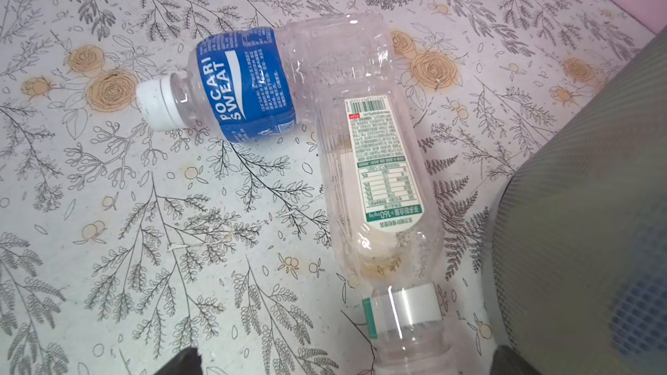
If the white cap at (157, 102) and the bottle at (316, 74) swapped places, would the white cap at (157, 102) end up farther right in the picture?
Yes.
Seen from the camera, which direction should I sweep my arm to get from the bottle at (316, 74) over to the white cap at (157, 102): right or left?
Left.
